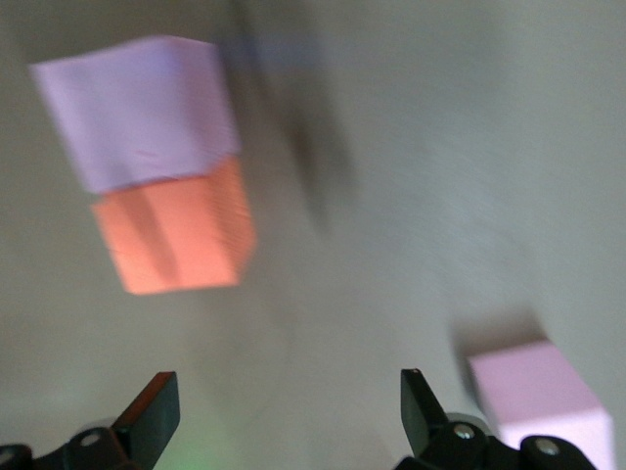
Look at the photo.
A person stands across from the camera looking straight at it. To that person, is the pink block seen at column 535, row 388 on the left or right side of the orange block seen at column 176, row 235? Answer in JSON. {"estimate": "left"}
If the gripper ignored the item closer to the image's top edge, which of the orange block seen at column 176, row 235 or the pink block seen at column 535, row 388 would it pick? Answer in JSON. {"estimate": "the pink block"}
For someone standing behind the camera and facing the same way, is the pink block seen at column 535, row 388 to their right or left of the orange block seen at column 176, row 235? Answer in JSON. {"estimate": "right"}
